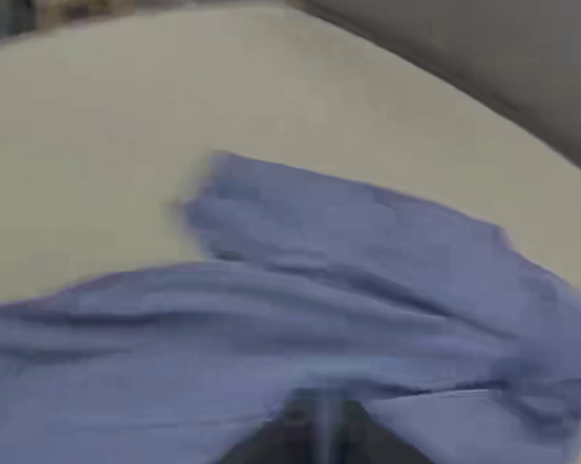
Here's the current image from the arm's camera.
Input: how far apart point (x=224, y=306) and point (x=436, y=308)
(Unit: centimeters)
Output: 20.0 centimeters.
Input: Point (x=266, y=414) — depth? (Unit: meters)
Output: 0.219 meters.
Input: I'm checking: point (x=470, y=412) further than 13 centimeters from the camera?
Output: Yes.
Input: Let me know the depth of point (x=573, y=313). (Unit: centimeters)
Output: 35.3 centimeters.
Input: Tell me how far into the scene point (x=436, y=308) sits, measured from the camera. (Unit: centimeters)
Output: 34.6 centimeters.
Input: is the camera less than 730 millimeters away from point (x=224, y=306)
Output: Yes.
